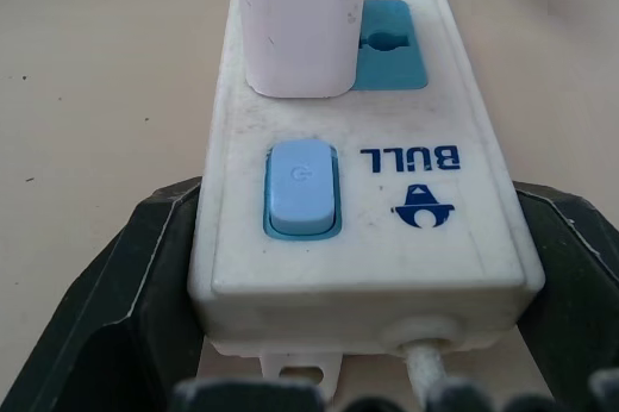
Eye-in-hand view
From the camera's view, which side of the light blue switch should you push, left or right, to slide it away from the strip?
right

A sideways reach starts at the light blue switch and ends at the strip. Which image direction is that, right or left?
right

